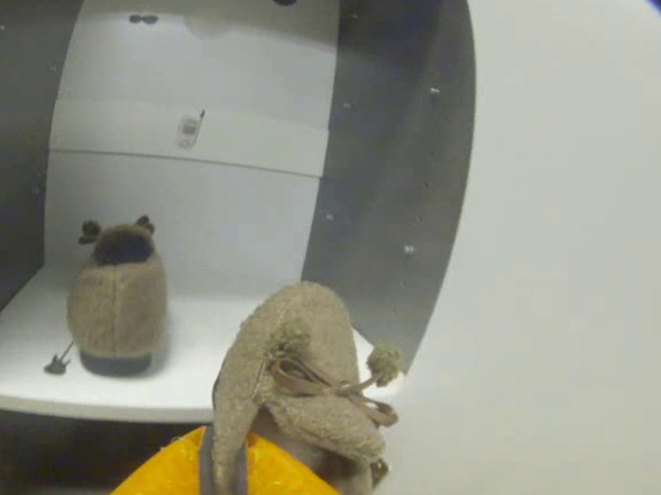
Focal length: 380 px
**Point to a white shelf, then give the depth in mm. It may not be in the frame, in which case answer 'missing'.**
<14, 374>, 158 mm

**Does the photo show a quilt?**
Nope

**Checking: how far is pixel <153, 125> from my camera right now? Measure in mm.**
394 mm

